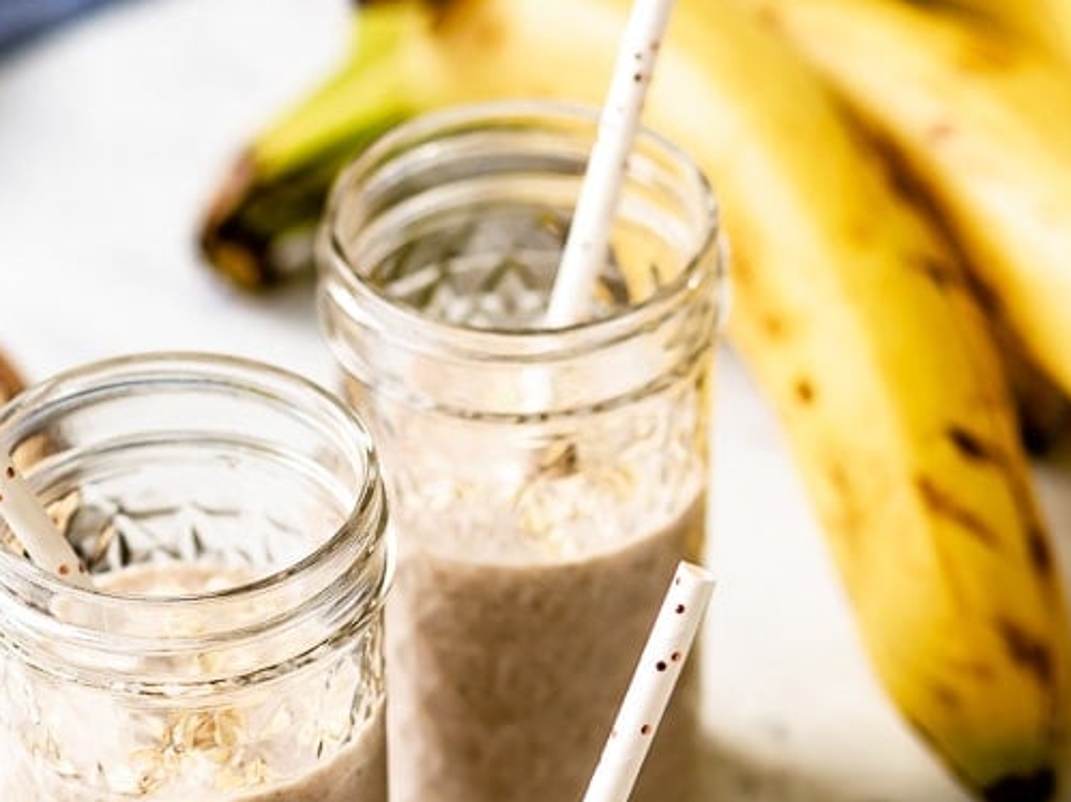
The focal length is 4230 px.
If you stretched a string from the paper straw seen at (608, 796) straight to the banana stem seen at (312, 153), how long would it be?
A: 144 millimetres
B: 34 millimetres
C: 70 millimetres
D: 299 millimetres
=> D
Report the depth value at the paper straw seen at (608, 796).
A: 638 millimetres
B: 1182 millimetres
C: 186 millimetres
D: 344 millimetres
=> A
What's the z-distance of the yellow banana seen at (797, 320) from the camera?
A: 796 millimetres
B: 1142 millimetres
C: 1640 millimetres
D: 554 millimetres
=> A
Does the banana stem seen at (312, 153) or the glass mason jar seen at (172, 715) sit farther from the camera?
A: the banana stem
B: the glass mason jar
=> A
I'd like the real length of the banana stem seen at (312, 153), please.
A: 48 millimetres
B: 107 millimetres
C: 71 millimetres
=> C
